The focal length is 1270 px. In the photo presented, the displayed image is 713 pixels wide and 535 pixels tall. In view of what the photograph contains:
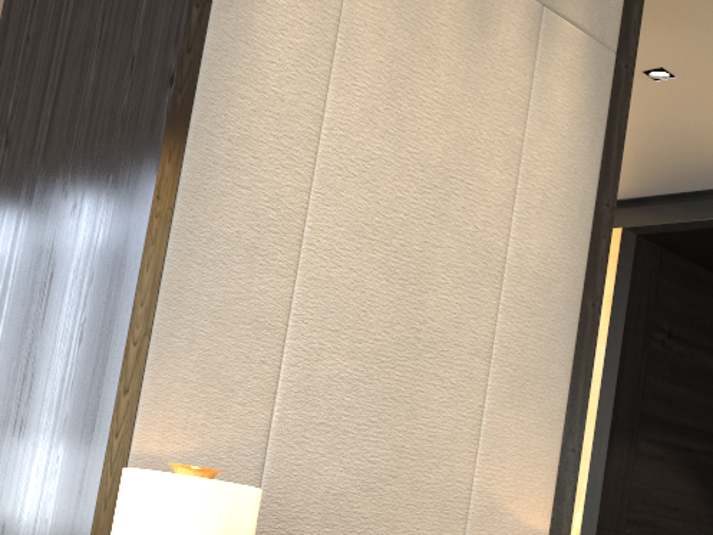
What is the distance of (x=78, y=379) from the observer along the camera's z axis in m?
3.83

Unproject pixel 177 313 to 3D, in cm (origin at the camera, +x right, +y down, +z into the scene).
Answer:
(-53, 14, 383)

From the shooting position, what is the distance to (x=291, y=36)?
4.19m

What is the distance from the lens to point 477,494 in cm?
463

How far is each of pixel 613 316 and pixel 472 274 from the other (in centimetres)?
595

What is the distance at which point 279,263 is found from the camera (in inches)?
161

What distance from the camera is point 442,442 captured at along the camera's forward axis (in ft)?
14.9

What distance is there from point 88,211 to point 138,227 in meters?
0.32

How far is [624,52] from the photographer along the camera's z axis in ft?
17.6

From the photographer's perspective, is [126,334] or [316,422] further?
[316,422]

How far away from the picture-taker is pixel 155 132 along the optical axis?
386cm

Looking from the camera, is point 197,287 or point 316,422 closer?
point 197,287

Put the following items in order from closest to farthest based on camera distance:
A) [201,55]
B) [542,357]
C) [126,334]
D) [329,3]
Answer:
[126,334], [201,55], [329,3], [542,357]

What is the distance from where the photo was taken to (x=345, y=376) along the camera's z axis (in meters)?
4.25

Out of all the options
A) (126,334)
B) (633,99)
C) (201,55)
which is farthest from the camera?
(633,99)

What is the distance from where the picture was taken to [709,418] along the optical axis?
1111 centimetres

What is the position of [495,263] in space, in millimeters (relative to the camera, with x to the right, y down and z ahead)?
(522, -16, 4768)

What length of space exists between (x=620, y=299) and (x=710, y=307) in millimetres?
1278

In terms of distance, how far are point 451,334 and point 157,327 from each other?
1.22m

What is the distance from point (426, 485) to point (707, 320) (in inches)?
287

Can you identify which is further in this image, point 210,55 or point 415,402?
point 415,402

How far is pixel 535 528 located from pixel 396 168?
151cm

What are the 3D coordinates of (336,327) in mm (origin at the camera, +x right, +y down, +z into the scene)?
(-65, 201, 4233)
